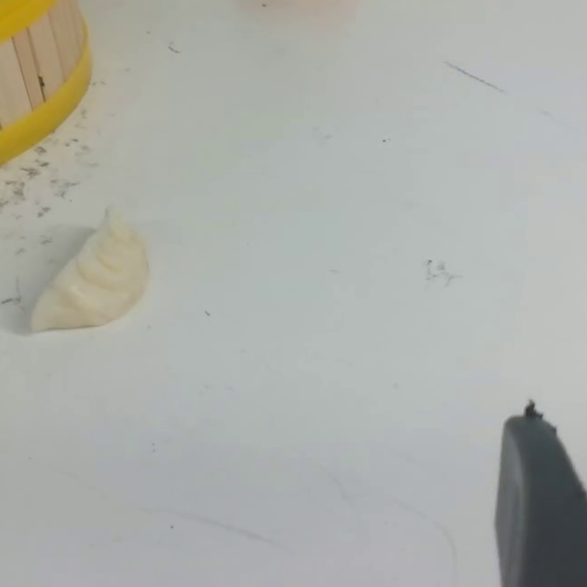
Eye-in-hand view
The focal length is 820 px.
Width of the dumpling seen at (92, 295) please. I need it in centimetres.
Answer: Best guess: 2.8 cm.
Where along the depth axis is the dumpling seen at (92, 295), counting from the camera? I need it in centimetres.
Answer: Roughly 29.6 cm.
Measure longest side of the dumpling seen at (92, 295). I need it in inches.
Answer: It comes to about 1.7 in.
